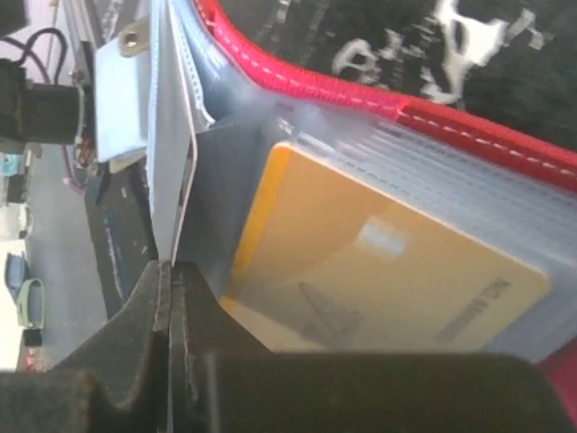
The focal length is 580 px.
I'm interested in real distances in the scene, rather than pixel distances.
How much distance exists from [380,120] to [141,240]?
361 millimetres

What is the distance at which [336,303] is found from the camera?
119 mm

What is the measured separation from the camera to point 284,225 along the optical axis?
114mm

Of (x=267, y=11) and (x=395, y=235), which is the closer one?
(x=395, y=235)

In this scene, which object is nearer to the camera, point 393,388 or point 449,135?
point 393,388

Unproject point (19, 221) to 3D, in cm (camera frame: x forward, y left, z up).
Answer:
(100.4, 49.8, -1.1)

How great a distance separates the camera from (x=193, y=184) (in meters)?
0.126

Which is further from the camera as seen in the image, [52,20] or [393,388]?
[52,20]

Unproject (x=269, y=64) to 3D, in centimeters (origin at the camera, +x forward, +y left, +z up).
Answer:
(11.6, 0.4, 3.0)

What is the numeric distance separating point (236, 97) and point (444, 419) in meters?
0.095

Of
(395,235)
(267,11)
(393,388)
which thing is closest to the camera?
(393,388)

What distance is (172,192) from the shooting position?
0.456ft

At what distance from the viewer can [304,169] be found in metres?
0.106

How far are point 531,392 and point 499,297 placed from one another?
0.078m

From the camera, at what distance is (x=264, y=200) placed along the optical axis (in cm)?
11.3

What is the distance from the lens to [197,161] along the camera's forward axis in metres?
0.122

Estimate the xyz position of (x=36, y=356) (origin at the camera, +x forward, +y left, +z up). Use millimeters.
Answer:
(892, 409, -230)

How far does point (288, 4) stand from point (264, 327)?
17.4 cm

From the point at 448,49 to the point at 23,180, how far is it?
1.080 meters

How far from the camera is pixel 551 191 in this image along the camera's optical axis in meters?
0.112

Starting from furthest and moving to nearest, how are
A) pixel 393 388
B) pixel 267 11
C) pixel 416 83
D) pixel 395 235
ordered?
pixel 267 11 → pixel 416 83 → pixel 395 235 → pixel 393 388

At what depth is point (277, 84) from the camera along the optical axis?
0.371 feet

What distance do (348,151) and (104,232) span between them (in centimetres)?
46.3
